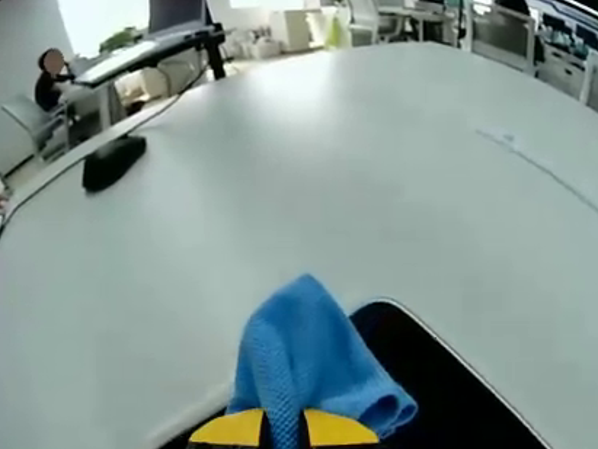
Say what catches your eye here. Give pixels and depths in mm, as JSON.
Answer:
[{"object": "black mouse", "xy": [111, 163], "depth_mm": 301}]

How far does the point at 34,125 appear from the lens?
1522 millimetres

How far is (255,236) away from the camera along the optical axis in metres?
0.208

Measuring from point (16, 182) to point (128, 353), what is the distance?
4.194 meters

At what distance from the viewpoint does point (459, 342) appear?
0.455 feet

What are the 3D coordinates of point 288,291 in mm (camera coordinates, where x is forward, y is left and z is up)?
(136, 4, -30)

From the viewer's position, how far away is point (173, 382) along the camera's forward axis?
0.134 metres

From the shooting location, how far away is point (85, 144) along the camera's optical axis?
43.1 centimetres

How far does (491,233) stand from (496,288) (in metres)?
0.050

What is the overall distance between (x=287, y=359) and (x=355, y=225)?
0.385 ft

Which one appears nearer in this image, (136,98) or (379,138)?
(379,138)

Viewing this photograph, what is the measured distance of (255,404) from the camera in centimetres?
10.3

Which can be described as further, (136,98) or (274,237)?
(136,98)

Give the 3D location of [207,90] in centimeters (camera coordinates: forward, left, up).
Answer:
(50.1, 15.7, 24.7)

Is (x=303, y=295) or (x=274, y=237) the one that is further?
(x=274, y=237)

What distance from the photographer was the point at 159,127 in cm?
40.2

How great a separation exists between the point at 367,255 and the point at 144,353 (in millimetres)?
146

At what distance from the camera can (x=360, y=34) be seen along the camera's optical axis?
9.746 ft
